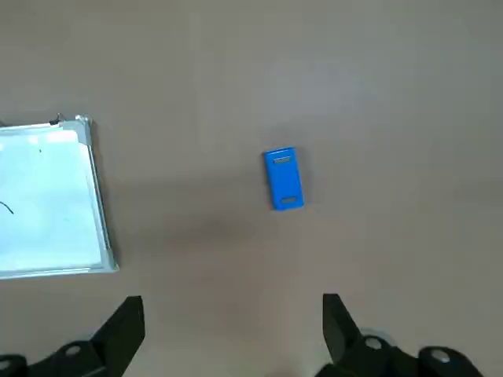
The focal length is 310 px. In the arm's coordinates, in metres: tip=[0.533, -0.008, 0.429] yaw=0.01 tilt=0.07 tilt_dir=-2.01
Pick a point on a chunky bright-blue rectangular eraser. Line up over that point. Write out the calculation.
Chunky bright-blue rectangular eraser: pixel (281, 166)
Going straight down, the gripper lands at: (255, 179)
Error right in the image: about 0.046 m
Error up in the image: about 0.028 m
Image right, in the arm's axes = (cos(yaw), sin(yaw)) = (cos(0.01), sin(0.01)) = (1.000, 0.010)
Image up, in the arm's axes = (-sin(yaw), cos(yaw)) = (-0.010, 1.000)
Move = error right * image right + error up * image up = 0.046 * (1.000, 0.010) + 0.028 * (-0.010, 1.000) = (0.046, 0.028) m
Goal = tip + move = (0.533, -0.008) + (0.046, 0.028) = (0.579, 0.020) m
Distance to move = sqrt(0.046^2 + 0.028^2) = 0.054 m
Lined up to begin with (within 0.02 m)? 0.054 >= 0.02, so no
